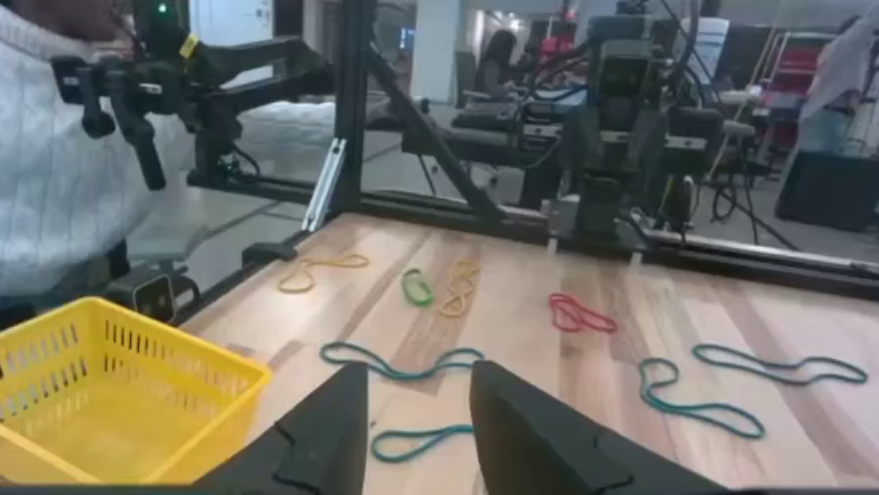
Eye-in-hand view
Teleop check — nudging the hand 10 cm forward, would it still be short of the shallow yellow plastic bin at pixel (x=93, y=398)?
(1) Yes (2) No
(1)
Sideways distance, fingertips to the shallow yellow plastic bin at pixel (x=93, y=398)?
(1) left 19.0 cm (2) right 19.0 cm
(1)
Find how much the shallow yellow plastic bin at pixel (x=93, y=398) is above or below the end effector axis, per the wrist camera.
(1) down 12.5 cm (2) up 12.5 cm
(1)
